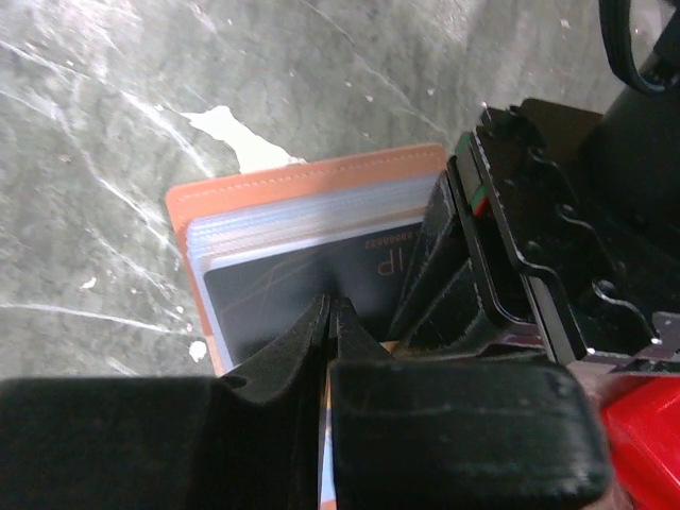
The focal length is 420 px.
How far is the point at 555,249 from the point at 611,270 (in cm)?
1.1

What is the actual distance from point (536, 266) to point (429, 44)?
11.2cm

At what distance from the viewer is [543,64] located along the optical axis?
171 mm

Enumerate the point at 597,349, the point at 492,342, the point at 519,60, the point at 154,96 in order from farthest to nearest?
the point at 519,60, the point at 154,96, the point at 492,342, the point at 597,349

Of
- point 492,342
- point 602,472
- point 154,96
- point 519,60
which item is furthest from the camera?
point 519,60

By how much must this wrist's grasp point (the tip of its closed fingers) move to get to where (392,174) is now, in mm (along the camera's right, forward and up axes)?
(20, 9, 46)

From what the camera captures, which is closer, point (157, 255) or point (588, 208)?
point (588, 208)

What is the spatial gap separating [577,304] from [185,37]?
0.143 meters

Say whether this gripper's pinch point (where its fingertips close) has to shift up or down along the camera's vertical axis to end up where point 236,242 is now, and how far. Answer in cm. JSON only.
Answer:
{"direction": "up", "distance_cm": 2.0}

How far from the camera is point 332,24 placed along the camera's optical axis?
150 mm

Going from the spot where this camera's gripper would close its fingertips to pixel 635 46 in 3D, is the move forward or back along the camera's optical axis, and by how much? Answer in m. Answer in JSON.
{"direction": "forward", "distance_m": 0.028}

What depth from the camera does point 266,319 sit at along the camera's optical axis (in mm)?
147

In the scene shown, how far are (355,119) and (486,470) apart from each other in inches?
5.73

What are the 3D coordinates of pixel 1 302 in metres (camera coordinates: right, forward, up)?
(-0.122, 0.146, -0.018)

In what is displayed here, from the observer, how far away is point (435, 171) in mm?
162

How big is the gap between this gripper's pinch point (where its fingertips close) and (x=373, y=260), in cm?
1.8

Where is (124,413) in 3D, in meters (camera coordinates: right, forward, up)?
(-0.017, 0.032, -0.013)

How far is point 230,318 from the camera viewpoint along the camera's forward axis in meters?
0.143

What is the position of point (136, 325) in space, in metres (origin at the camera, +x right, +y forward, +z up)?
(-0.080, 0.158, -0.028)

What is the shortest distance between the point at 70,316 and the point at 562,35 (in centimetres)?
22.2

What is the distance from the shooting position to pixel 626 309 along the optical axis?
7.5 cm

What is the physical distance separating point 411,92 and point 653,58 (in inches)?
3.50

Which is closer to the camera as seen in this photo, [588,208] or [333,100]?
[588,208]

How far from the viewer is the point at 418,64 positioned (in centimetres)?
16.0

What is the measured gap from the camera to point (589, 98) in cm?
17.9

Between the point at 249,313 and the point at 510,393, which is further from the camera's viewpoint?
the point at 249,313

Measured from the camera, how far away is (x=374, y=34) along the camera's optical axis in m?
0.154
